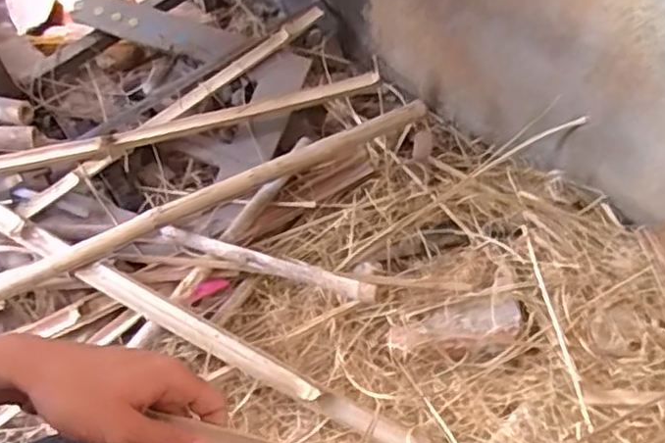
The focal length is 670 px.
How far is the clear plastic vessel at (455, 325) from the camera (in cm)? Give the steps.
Edges: (387, 339), (523, 318)
Actual span ≈ 18.0 cm
Span in the image = √((523 - 387)² + (339 - 318)²) = 138 px
Depth = focal length × actual span / span in the image = 670 × 18.0 / 138 = 87.4 cm
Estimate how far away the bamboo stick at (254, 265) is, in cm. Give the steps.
Edges: (160, 234), (376, 296)
Actual span ≈ 29.3 cm
Span in the image = √((376 - 160)² + (296 - 234)²) = 225 px
Depth = focal length × actual span / span in the image = 670 × 29.3 / 225 = 87.2 cm
